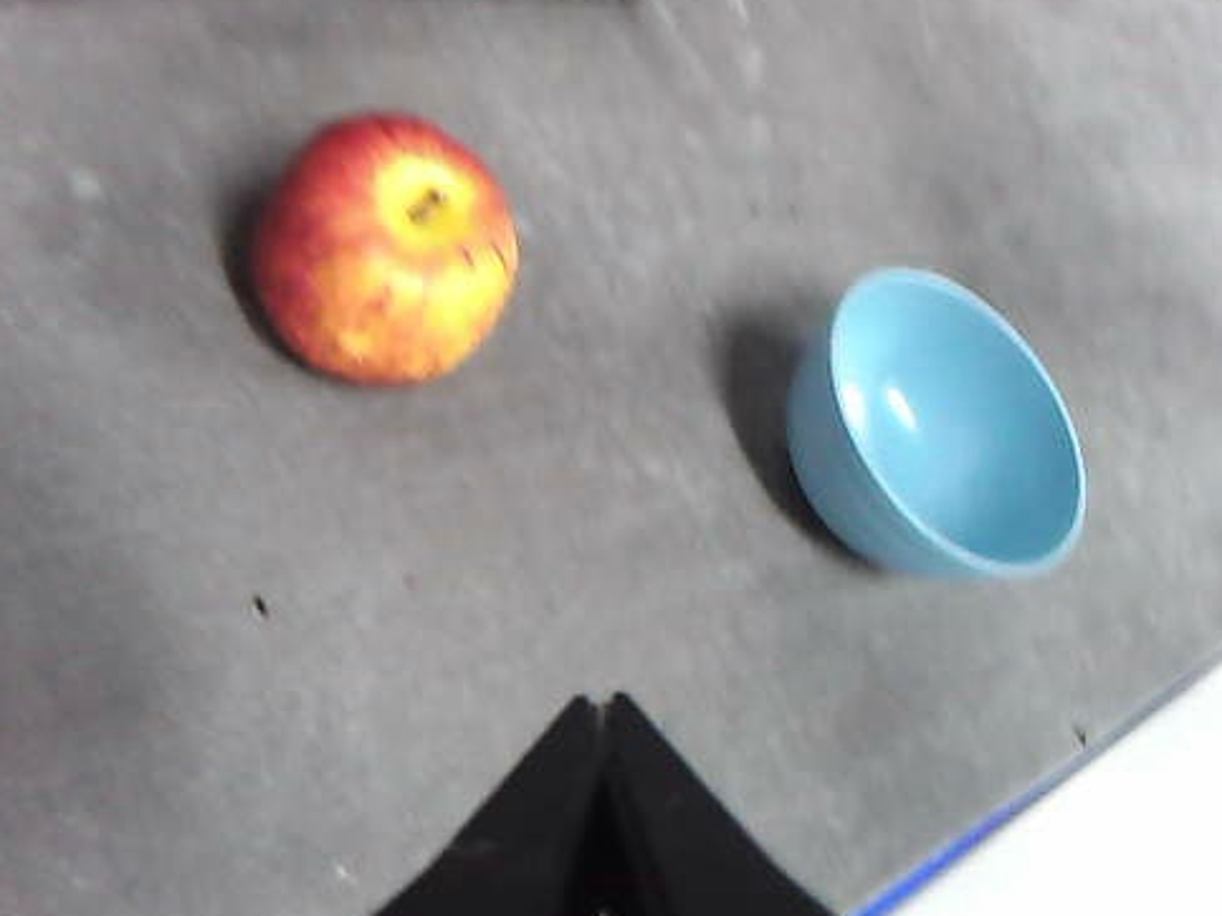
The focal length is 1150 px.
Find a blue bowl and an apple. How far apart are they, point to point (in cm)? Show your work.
Blue bowl: pixel (929, 433), depth: about 47.8 cm
Apple: pixel (385, 244), depth: about 30.7 cm
Difference in the image plane: about 20.0 cm
Depth difference = 47.8 - 30.7 = 17.1 cm
Straight-line distance = sqrt(difference in the image plane^2 + depth difference^2) = sqrt(20.0^2 + 17.1^2) = 26.3 cm
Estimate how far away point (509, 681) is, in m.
0.341
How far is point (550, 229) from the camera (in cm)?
43.0
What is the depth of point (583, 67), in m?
0.481
